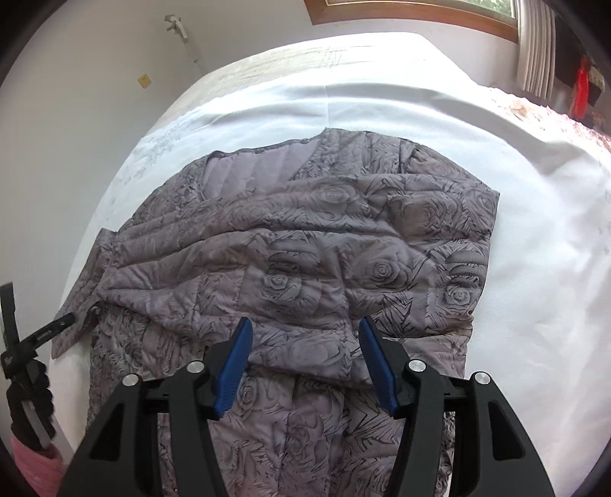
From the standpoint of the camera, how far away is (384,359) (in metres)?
0.081

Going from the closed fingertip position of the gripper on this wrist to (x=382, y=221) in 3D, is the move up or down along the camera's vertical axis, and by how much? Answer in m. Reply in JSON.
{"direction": "up", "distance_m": 0.064}

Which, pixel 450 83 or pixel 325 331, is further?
pixel 450 83

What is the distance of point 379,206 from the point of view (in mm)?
173

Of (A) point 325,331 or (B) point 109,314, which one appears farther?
(B) point 109,314

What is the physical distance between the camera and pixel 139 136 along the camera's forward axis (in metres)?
1.067

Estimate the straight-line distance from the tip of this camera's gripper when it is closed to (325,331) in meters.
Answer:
0.021

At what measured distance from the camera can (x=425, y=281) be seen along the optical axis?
0.138m

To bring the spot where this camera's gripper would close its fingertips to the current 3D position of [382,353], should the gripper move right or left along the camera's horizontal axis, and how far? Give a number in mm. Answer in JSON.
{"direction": "right", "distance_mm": 30}

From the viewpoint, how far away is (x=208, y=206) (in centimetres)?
23.8

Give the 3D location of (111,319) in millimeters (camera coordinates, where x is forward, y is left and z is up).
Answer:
(230, 259, -81)

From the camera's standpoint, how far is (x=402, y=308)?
0.137m

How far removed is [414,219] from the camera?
0.527 ft

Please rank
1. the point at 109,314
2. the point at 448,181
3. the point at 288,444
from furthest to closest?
1. the point at 109,314
2. the point at 448,181
3. the point at 288,444

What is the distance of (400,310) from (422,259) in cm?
3.8

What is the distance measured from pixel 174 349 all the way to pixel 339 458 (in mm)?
170

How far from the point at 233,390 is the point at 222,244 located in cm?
14.5

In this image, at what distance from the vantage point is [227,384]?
0.242ft

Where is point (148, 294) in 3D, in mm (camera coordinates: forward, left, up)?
(205, 162, -37)

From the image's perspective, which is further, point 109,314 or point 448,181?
point 109,314

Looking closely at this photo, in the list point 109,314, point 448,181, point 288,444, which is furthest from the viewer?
point 109,314

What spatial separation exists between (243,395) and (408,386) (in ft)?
0.420

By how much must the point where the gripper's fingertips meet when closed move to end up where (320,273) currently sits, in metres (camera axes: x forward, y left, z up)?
(0.034, -0.010, 0.026)

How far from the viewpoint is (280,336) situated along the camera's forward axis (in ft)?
0.490

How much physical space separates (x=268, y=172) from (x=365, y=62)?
42.5 centimetres

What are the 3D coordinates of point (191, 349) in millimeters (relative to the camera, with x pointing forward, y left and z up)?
(181, 99, -80)

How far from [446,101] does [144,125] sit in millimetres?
1621
